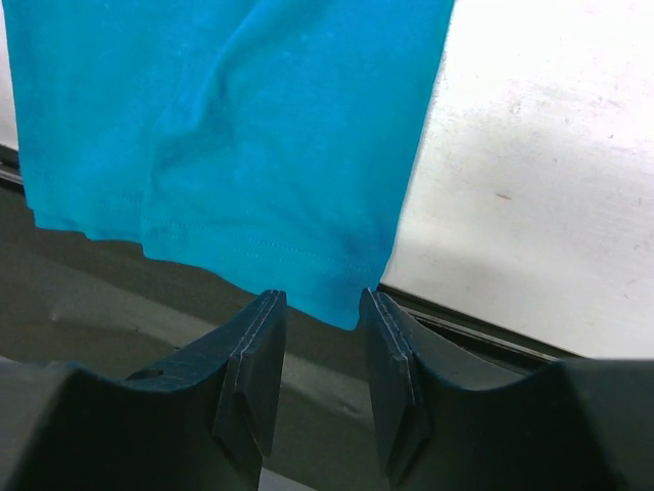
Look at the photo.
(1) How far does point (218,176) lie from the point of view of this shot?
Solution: 18.7 centimeters
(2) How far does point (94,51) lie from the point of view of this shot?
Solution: 18.5 centimeters
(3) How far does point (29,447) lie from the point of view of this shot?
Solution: 2.9 centimeters
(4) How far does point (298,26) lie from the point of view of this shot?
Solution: 15.7 centimeters
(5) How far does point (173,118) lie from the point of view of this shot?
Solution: 18.3 centimeters
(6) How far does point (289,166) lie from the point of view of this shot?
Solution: 17.8 centimeters
